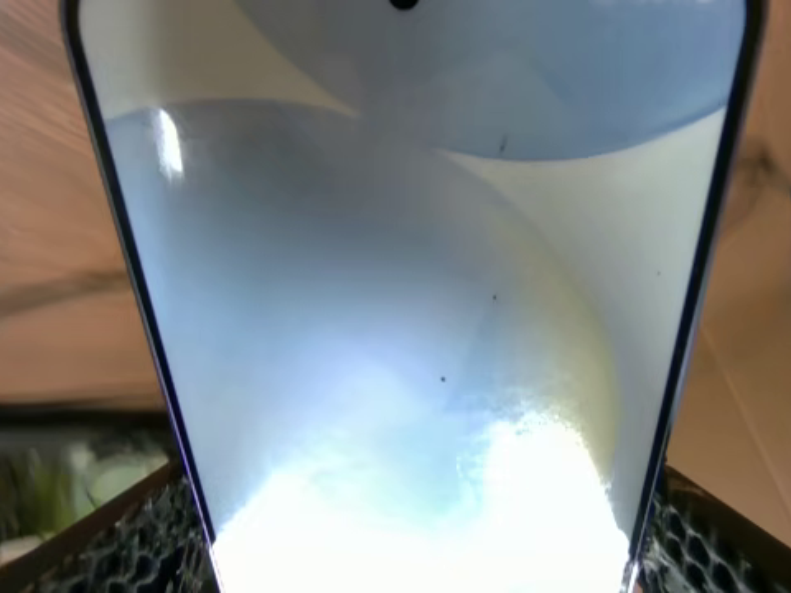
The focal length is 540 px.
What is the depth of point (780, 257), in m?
0.655
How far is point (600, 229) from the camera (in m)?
0.065
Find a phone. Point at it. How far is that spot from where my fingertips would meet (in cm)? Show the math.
Where the fingertips would meet: at (426, 486), depth ≈ 9.5 cm
Phone: at (417, 175), depth ≈ 6.2 cm
Ahead = object depth − fingertip depth = 6.2 − 9.5 = -3.3 cm
Right of the fingertips ≈ -0.1 cm
Down from the fingertips ≈ -4.8 cm
Straight-line distance = √(ahead² + right² + down²) = √((-3.3)² + (-0.1)² + (-4.8)²) = 5.8 cm
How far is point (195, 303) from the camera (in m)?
0.070
